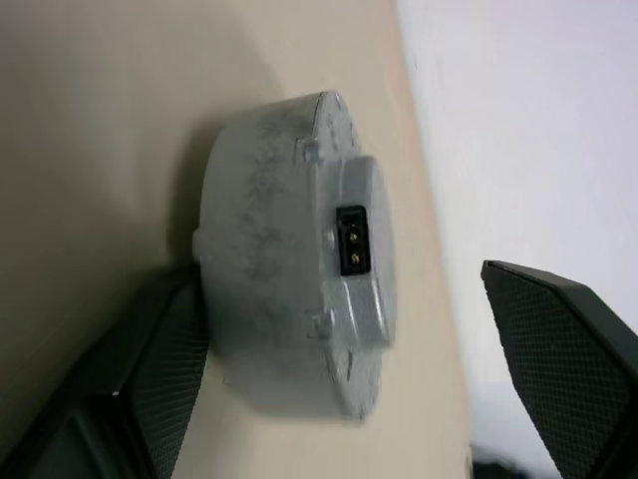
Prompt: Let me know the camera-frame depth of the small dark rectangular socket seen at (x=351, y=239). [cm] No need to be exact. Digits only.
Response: 8

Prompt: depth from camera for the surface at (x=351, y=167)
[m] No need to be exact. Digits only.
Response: 0.09

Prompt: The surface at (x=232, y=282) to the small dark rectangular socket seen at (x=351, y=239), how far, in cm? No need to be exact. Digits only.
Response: 3

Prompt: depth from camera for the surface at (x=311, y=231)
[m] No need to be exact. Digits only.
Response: 0.08

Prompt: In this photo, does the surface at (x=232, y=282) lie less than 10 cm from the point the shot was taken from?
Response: Yes

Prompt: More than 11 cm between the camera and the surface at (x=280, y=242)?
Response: No

